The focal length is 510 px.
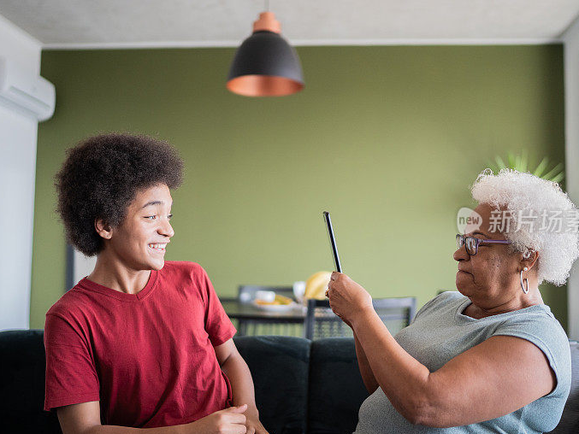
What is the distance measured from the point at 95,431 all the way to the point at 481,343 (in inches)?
33.7

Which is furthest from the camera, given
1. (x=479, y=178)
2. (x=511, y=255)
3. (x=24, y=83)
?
(x=24, y=83)

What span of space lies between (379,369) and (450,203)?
3.27 m

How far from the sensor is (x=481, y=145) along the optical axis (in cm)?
409

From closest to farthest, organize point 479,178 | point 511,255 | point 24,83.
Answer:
1. point 511,255
2. point 479,178
3. point 24,83

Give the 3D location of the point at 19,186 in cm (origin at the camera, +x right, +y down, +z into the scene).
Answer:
(-219, -25, 422)

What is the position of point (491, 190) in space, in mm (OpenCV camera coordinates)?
(527, -70, 1321)

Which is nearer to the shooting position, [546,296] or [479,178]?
[479,178]

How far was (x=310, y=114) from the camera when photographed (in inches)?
167

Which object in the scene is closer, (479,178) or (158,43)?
(479,178)

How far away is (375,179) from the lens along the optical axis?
4.17 m

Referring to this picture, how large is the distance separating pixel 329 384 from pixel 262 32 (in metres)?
1.73

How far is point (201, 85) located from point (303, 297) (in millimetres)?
2170

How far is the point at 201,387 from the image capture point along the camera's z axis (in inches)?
51.5

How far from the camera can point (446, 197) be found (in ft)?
13.5

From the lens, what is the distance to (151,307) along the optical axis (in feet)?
4.29

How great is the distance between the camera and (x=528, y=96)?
407 centimetres

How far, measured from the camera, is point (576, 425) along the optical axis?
1.39m

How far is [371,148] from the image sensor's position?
4.18 metres

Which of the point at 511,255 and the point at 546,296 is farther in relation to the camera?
the point at 546,296

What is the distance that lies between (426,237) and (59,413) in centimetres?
338

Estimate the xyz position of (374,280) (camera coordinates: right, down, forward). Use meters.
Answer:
(0.69, 0.52, 4.14)

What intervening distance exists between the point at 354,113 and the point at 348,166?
0.44 metres
